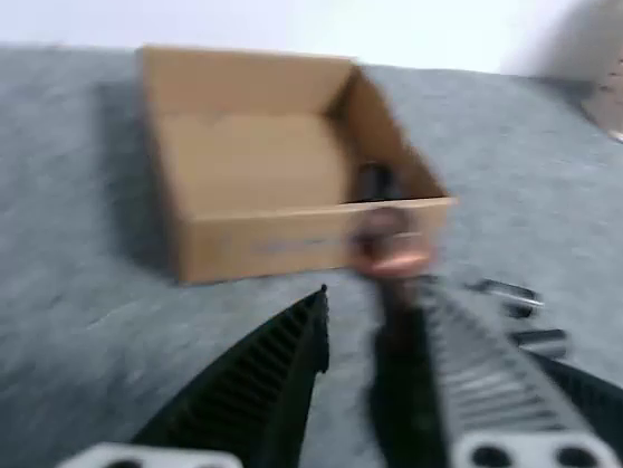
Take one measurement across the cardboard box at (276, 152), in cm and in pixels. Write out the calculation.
True size ≈ 15.9 cm
Opposite edges: (156, 166), (404, 139)
Size in the image = √((404 − 156)² + (166 − 139)²) = 249 px
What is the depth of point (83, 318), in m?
0.234
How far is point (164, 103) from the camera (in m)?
0.344
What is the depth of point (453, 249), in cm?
33.9
